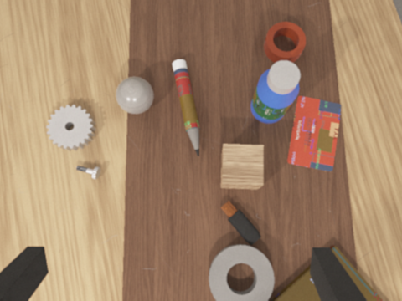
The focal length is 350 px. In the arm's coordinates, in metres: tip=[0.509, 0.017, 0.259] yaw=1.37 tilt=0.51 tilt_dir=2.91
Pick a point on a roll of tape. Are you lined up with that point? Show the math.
Roll of tape: pixel (241, 256)
Spot straight below the gripper: (199, 234)
Error right in the image: about 0.045 m
Error up in the image: about -0.022 m
Image right, in the arm's axes = (cos(yaw), sin(yaw)) = (cos(1.37), sin(1.37)) = (0.199, 0.980)
Image up, in the arm's axes = (-sin(yaw), cos(yaw)) = (-0.980, 0.199)
Move = error right * image right + error up * image up = 0.045 * (0.199, 0.980) + (-0.022) * (-0.980, 0.199) = (0.031, 0.040) m
Target = tip + move = (0.509, 0.017) + (0.031, 0.040) = (0.540, 0.057) m
Length of the move = sqrt(0.031^2 + 0.040^2) = 0.051 m
Lined up (within 0.02 m)? 0.051 >= 0.02, so no
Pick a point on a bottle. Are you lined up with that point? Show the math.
Bottle: pixel (276, 92)
Spot straight below the gripper: (199, 234)
Error right in the image: about 0.076 m
Error up in the image: about 0.140 m
Image right, in the arm's axes = (cos(yaw), sin(yaw)) = (cos(1.37), sin(1.37)) = (0.199, 0.980)
Image up, in the arm's axes = (-sin(yaw), cos(yaw)) = (-0.980, 0.199)
Move = error right * image right + error up * image up = 0.076 * (0.199, 0.980) + 0.140 * (-0.980, 0.199) = (-0.122, 0.102) m
Target = tip + move = (0.509, 0.017) + (-0.122, 0.102) = (0.387, 0.119) m
Length of the move = sqrt((-0.122)^2 + 0.102^2) = 0.159 m
Lined up (within 0.02 m)? 0.159 >= 0.02, so no
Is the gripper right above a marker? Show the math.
Marker: pixel (187, 102)
Spot straight below the gripper: (199, 234)
Error right in the image: about -0.016 m
Error up in the image: about 0.152 m
Image right, in the arm's axes = (cos(yaw), sin(yaw)) = (cos(1.37), sin(1.37)) = (0.199, 0.980)
Image up, in the arm's axes = (-sin(yaw), cos(yaw)) = (-0.980, 0.199)
Move = error right * image right + error up * image up = -0.016 * (0.199, 0.980) + 0.152 * (-0.980, 0.199) = (-0.152, 0.015) m
Target = tip + move = (0.509, 0.017) + (-0.152, 0.015) = (0.357, 0.032) m
Length of the move = sqrt((-0.152)^2 + 0.015^2) = 0.153 m
Lined up (within 0.02 m)? 0.153 >= 0.02, so no
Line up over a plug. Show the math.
Plug: pixel (241, 223)
Spot straight below the gripper: (199, 234)
Error right in the image: about 0.046 m
Error up in the image: about 0.013 m
Image right, in the arm's axes = (cos(yaw), sin(yaw)) = (cos(1.37), sin(1.37)) = (0.199, 0.980)
Image up, in the arm's axes = (-sin(yaw), cos(yaw)) = (-0.980, 0.199)
Move = error right * image right + error up * image up = 0.046 * (0.199, 0.980) + 0.013 * (-0.980, 0.199) = (-0.004, 0.048) m
Target = tip + move = (0.509, 0.017) + (-0.004, 0.048) = (0.505, 0.065) m
Length of the move = sqrt((-0.004)^2 + 0.048^2) = 0.048 m
Lined up to begin with (within 0.02 m)? 0.048 >= 0.02, so no
